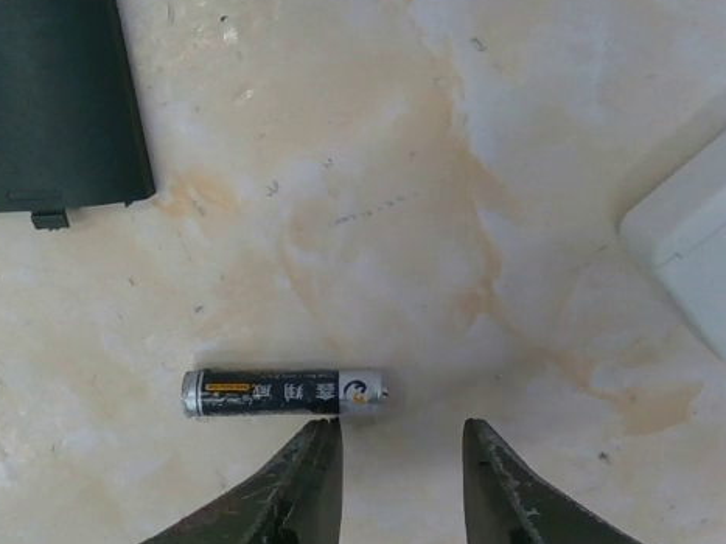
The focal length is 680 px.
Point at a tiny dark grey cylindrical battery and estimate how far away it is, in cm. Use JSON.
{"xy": [219, 392], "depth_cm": 14.3}
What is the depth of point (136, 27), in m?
0.12
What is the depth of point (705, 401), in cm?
16.0
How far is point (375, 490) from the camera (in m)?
0.16
